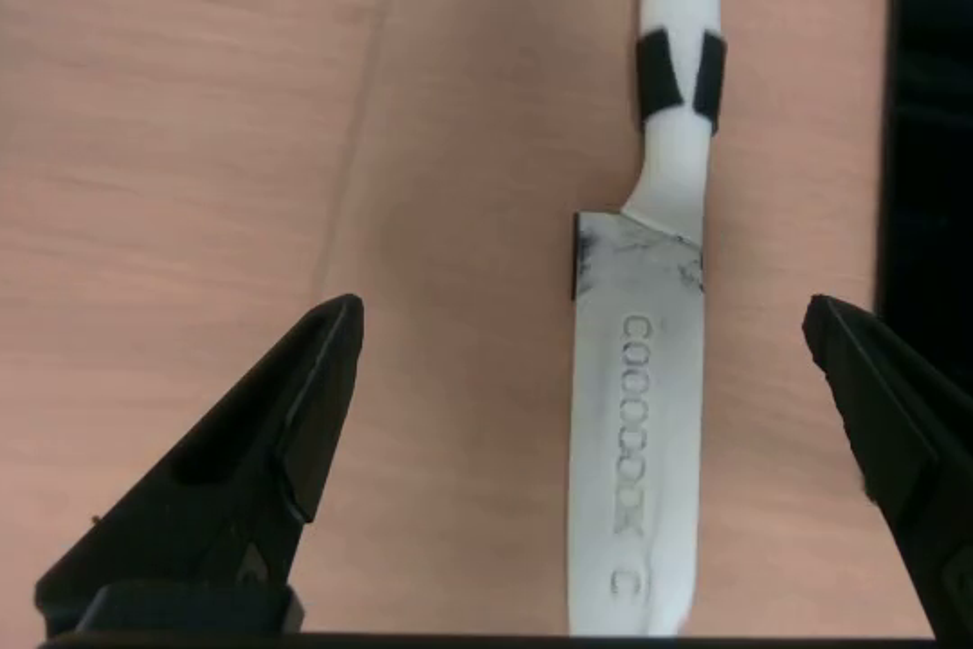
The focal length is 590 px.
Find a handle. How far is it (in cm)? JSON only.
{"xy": [682, 42], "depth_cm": 22.7}
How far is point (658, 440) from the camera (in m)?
0.20
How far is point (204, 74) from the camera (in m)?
0.24
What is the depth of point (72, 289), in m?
0.22
